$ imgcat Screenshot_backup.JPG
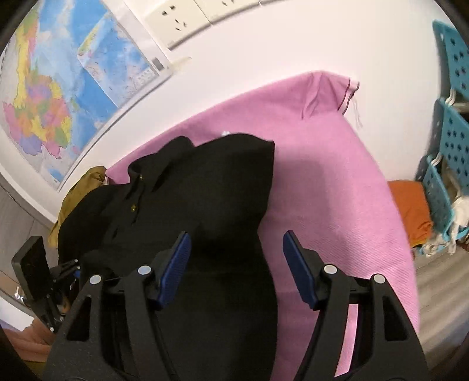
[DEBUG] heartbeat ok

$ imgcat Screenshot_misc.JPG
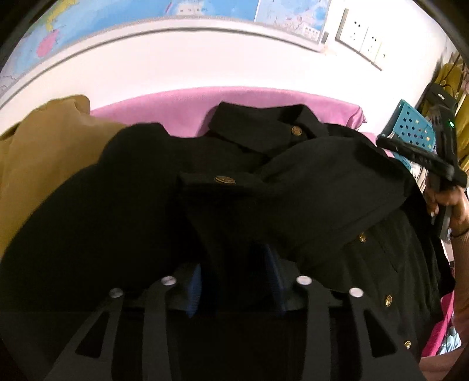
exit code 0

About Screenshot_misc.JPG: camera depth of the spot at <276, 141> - 21.0 cm.
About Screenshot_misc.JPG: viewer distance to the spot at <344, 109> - 37.2 cm.
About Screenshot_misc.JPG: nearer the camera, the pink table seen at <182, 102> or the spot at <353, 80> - The pink table seen at <182, 102>.
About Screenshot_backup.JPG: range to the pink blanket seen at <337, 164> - 16.9 cm.
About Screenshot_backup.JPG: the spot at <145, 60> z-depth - 23.7 cm.
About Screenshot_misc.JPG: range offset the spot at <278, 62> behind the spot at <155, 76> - 4.5 cm.
